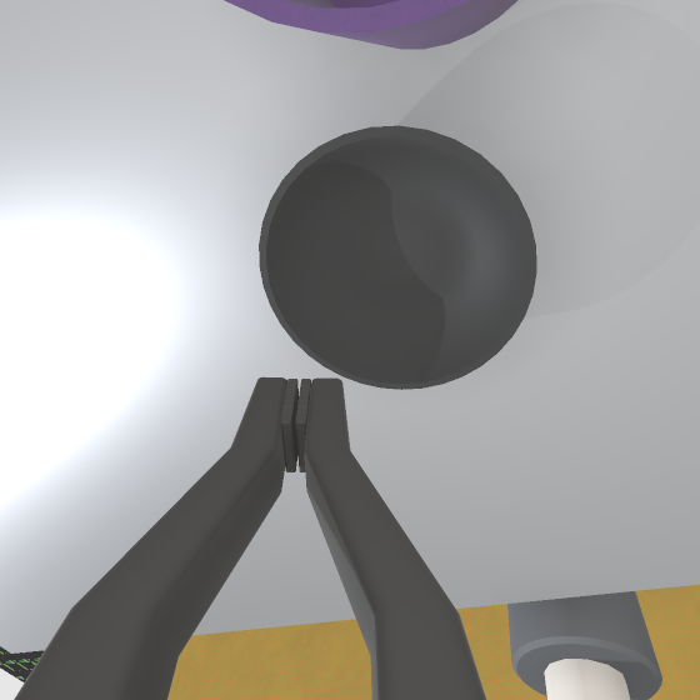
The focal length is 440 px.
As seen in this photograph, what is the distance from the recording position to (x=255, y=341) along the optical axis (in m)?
0.23

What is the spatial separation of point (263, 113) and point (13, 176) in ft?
0.43

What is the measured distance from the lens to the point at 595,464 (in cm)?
22.0

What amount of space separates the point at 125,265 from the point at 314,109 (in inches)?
4.84

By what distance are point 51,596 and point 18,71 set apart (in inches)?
20.43

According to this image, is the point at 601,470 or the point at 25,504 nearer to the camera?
the point at 601,470

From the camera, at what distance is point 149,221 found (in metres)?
0.20

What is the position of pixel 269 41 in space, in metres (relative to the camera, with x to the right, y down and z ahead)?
(-0.028, -0.108, 0.154)

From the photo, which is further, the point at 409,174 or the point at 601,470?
the point at 601,470

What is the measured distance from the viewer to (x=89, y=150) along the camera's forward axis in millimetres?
191

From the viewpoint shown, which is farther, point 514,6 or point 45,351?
point 45,351

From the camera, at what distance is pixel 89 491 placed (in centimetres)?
34.3

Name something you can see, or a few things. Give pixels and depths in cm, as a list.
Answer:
- bowl (398, 258): 18.2 cm

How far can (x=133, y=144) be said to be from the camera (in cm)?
18.5

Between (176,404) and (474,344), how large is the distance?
0.596 ft

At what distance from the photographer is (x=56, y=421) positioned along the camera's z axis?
0.30 meters

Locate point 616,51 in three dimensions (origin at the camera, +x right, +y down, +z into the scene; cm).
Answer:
(8.2, -9.1, 13.5)

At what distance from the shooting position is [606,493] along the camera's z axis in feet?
0.75
